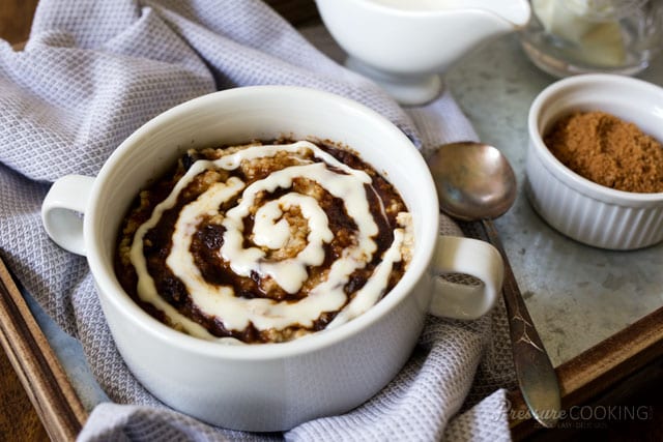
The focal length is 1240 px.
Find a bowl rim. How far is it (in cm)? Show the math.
Pixel: (261, 349)
Opposite edges: (90, 265), (438, 215)
Apparent size = √((438 - 90)² + (265 - 215)²) = 352 px
Physical size ≈ 11.4 cm
Distance from the camera = focal length × physical size / apparent size = 1240 × 11.4 / 352 = 40.2 cm
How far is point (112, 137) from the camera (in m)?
0.49
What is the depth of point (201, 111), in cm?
46.8
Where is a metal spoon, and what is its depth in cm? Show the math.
Pixel: (484, 202)
Opposite edges: (461, 144), (552, 425)
Apparent size = √((552 - 461)² + (425 - 144)²) = 295 px
Physical size ≈ 12.2 cm
Distance from the camera = focal length × physical size / apparent size = 1240 × 12.2 / 295 = 51.3 cm
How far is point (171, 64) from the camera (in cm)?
53.0
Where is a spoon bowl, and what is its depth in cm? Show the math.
Pixel: (472, 180)
Opposite edges: (433, 154), (511, 205)
Apparent size = √((511 - 433)² + (205 - 154)²) = 93 px
Physical size ≈ 3.9 cm
Distance from the camera = focal length × physical size / apparent size = 1240 × 3.9 / 93 = 52.0 cm
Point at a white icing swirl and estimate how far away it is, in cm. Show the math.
Pixel: (269, 238)
Opposite edges: (131, 259), (402, 230)
Apparent size = √((402 - 131)² + (259 - 230)²) = 273 px
Physical size ≈ 9.6 cm
Distance from the camera = focal length × physical size / apparent size = 1240 × 9.6 / 273 = 43.6 cm
